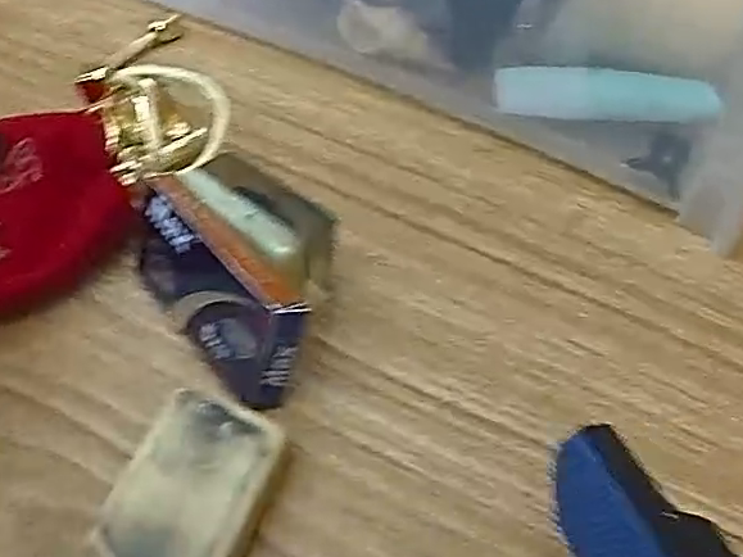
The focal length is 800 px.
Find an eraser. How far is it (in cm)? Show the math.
Position in the image: (189, 521)
Endpoints: (122, 468), (255, 537)
Apparent size = sqrt((255 - 122)^2 + (537 - 468)^2) = 150 px
Real size ≈ 2.6 cm
Distance = focal length * real size / apparent size = 800 * 2.6 / 150 = 13.9 cm
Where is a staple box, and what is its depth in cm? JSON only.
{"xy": [235, 298], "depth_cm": 15.3}
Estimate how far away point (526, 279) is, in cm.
18.5
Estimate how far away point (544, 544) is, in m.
0.134
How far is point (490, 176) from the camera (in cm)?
21.4
